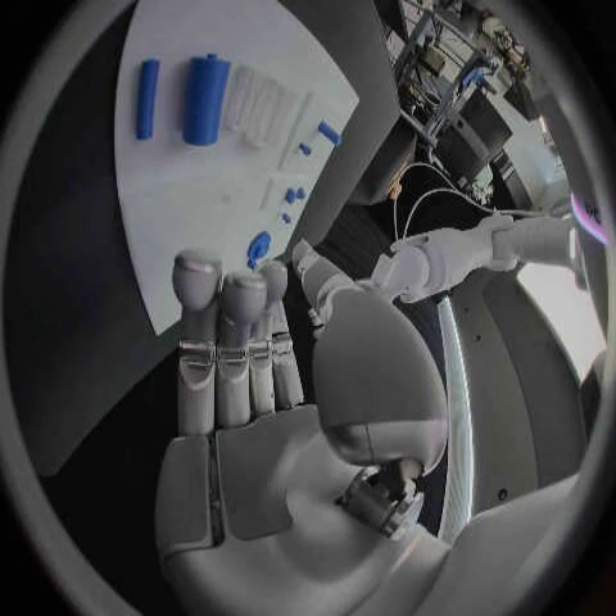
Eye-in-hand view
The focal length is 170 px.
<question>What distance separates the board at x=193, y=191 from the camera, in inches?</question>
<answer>about 5.9 in</answer>
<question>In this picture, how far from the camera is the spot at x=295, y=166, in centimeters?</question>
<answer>about 26.7 cm</answer>
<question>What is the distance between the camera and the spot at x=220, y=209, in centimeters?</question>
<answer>about 20.3 cm</answer>
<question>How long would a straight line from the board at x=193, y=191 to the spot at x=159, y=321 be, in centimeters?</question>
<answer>about 18.1 cm</answer>
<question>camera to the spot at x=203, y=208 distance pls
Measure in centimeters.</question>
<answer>about 17.6 cm</answer>
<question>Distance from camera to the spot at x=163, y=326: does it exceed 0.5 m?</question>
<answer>nope</answer>
